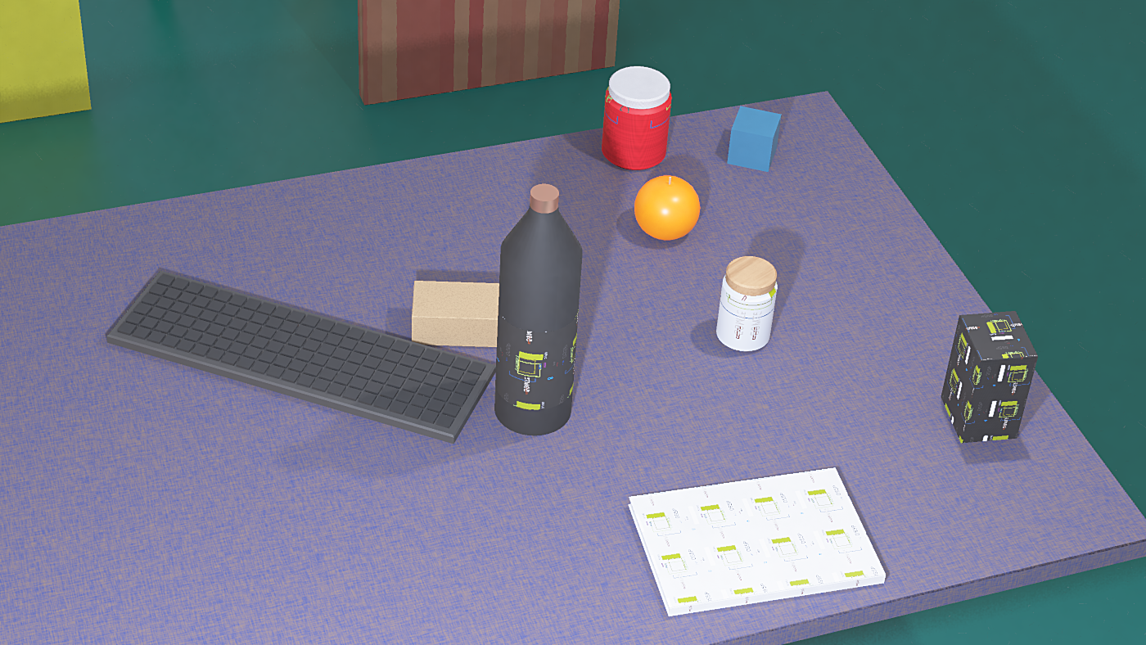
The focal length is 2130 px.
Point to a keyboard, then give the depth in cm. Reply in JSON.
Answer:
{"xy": [304, 356], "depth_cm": 245.0}

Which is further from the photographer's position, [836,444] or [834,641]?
[834,641]

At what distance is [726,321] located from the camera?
2498 mm

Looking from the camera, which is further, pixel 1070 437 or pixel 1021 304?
pixel 1021 304

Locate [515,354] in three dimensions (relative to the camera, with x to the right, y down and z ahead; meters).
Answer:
(-0.063, 0.034, 2.323)

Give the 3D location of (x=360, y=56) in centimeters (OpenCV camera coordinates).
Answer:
(-40.5, -50.7, 405.8)

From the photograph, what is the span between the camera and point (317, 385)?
7.919 ft

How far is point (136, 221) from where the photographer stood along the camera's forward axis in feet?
8.684

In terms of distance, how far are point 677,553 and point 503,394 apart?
279 millimetres

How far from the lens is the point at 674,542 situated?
2265mm

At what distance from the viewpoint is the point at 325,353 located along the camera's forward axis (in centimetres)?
245.6

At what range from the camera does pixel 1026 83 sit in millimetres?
4289

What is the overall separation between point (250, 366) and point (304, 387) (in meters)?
0.071

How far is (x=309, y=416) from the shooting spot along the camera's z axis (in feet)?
7.874

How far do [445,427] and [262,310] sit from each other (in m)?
0.290

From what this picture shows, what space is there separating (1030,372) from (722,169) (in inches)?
23.14

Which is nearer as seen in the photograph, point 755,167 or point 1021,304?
point 755,167

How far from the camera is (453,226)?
2672 millimetres

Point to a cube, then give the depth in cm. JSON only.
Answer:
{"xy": [754, 138], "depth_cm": 276.5}
